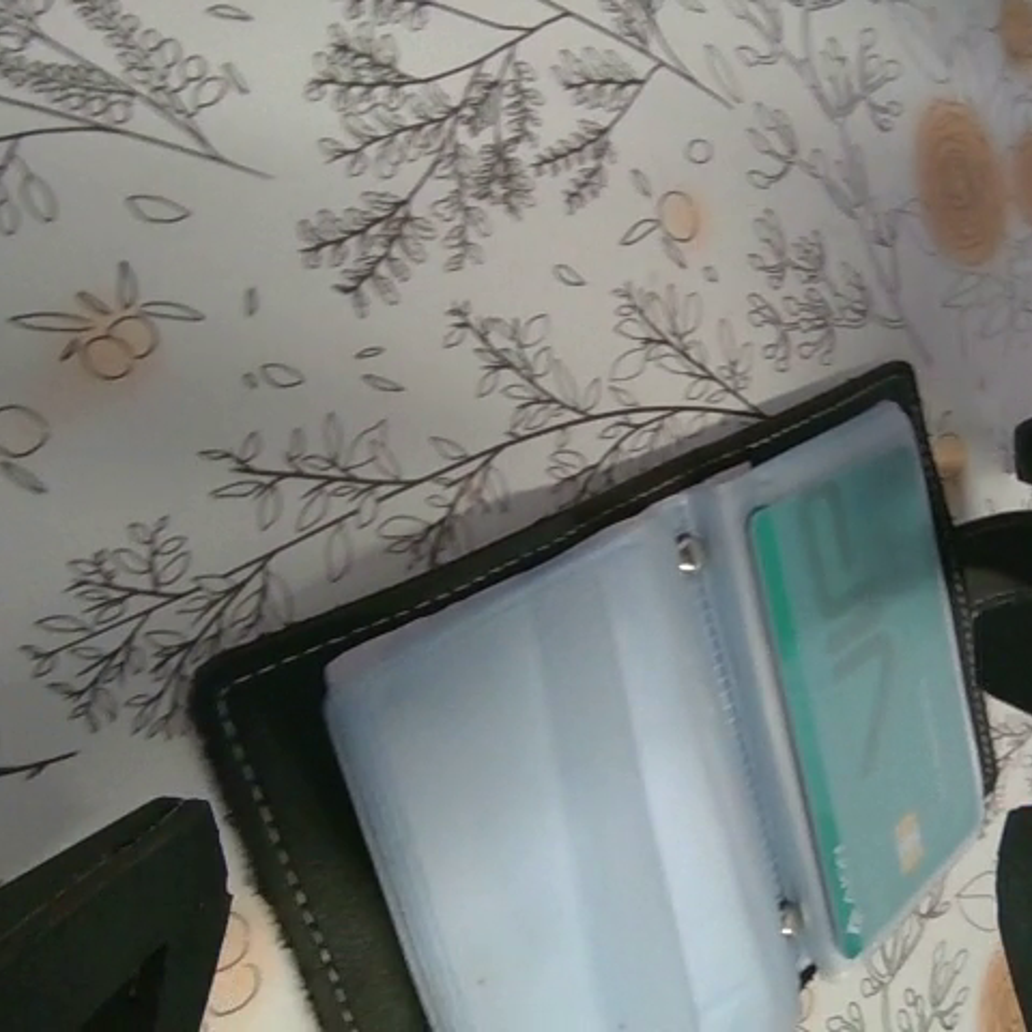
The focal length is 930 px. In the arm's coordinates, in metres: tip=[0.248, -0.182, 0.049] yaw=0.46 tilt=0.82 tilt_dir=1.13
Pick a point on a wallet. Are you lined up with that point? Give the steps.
Wallet: pixel (603, 768)
Spot straight below the gripper: (448, 787)
Offset right in the picture ≈ 0.027 m
Offset up in the picture ≈ -0.002 m
Picture right, in the arm's axes = (cos(yaw), sin(yaw)) = (cos(0.46), sin(0.46)) = (0.896, 0.444)
Picture up, in the arm's axes = (-sin(yaw), cos(yaw)) = (-0.444, 0.896)
Move = offset right * picture right + offset up * picture up = 0.027 * (0.896, 0.444) + (-0.002) * (-0.444, 0.896) = (0.025, 0.010) m
New position = tip + move = (0.248, -0.182) + (0.025, 0.010) = (0.273, -0.172) m
Length of the move = sqrt(0.025^2 + 0.010^2) = 0.027 m
Lined up (within 0.02 m)? 0.027 >= 0.02, so no
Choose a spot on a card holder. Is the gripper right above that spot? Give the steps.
Card holder: pixel (267, 689)
Spot straight below the gripper: (448, 787)
Offset right in the picture ≈ -0.021 m
Offset up in the picture ≈ 0.014 m
Picture right, in the arm's axes = (cos(yaw), sin(yaw)) = (cos(0.46), sin(0.46)) = (0.896, 0.444)
Picture up, in the arm's axes = (-sin(yaw), cos(yaw)) = (-0.444, 0.896)
Move = offset right * picture right + offset up * picture up = -0.021 * (0.896, 0.444) + 0.014 * (-0.444, 0.896) = (-0.025, 0.003) m
New position = tip + move = (0.248, -0.182) + (-0.025, 0.003) = (0.223, -0.179) m
Length of the move = sqrt((-0.025)^2 + 0.003^2) = 0.025 m
Lined up (within 0.02 m)? 0.025 >= 0.02, so no
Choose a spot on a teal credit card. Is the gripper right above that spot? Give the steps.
Teal credit card: pixel (843, 538)
Spot straight below the gripper: (448, 787)
Offset right in the picture ≈ 0.083 m
Offset up in the picture ≈ 0.032 m
Picture right, in the arm's axes = (cos(yaw), sin(yaw)) = (cos(0.46), sin(0.46)) = (0.896, 0.444)
Picture up, in the arm's axes = (-sin(yaw), cos(yaw)) = (-0.444, 0.896)
Move = offset right * picture right + offset up * picture up = 0.083 * (0.896, 0.444) + 0.032 * (-0.444, 0.896) = (0.060, 0.066) m
New position = tip + move = (0.248, -0.182) + (0.060, 0.066) = (0.308, -0.116) m
Length of the move = sqrt(0.060^2 + 0.066^2) = 0.089 m
Lined up (within 0.02 m)? 0.089 >= 0.02, so no
